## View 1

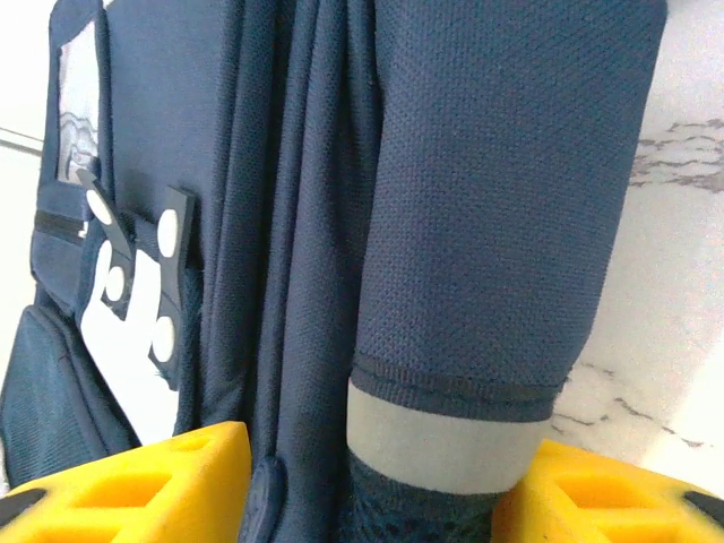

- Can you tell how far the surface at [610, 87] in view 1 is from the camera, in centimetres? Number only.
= 6.2
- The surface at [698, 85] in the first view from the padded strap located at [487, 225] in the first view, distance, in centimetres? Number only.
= 7.3
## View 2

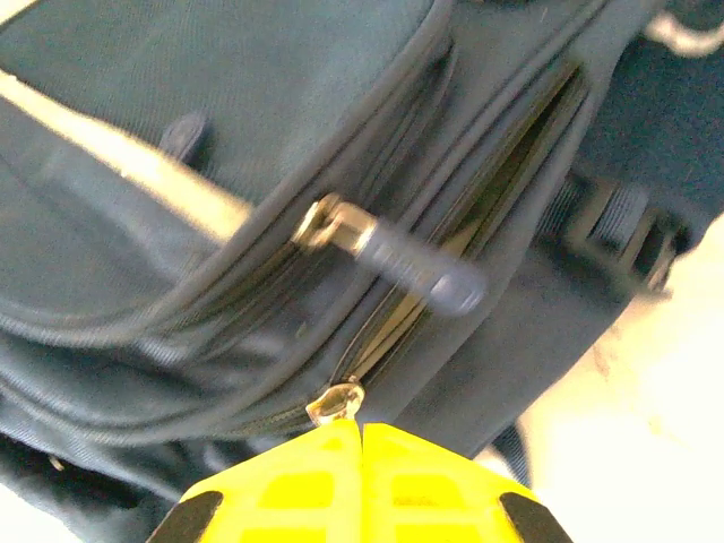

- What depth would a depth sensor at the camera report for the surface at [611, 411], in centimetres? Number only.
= 19.3
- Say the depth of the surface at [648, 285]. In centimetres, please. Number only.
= 18.1
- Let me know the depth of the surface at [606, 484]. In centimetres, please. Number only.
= 18.4
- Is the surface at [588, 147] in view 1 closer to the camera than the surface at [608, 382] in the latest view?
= yep
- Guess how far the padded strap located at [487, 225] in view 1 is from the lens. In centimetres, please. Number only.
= 6.2
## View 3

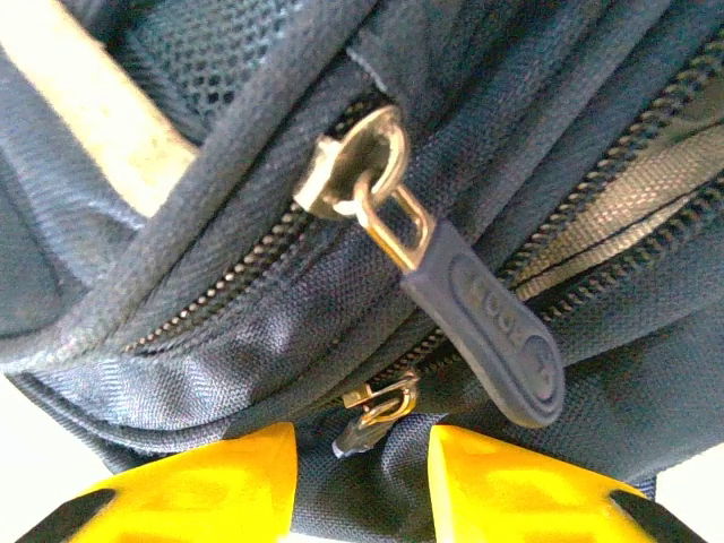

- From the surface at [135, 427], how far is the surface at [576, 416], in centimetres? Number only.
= 8.6
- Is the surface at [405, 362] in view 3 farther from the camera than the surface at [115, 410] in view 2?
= nope
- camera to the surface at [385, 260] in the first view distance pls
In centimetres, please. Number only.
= 6.7
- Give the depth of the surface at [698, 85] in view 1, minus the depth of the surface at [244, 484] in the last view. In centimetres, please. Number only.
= 2.9
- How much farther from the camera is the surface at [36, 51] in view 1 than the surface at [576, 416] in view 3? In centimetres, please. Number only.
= 25.9
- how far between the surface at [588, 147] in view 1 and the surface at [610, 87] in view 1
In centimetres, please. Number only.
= 0.9
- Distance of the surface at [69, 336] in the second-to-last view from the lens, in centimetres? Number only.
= 11.7
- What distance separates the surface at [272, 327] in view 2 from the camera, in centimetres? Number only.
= 11.9
